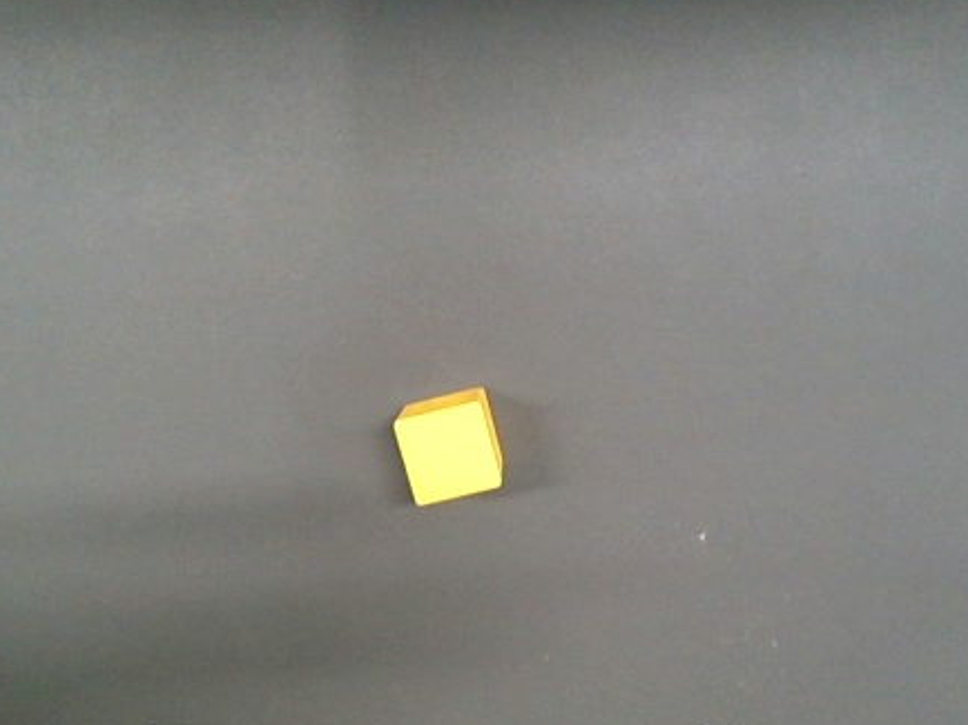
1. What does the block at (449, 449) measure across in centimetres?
5.4
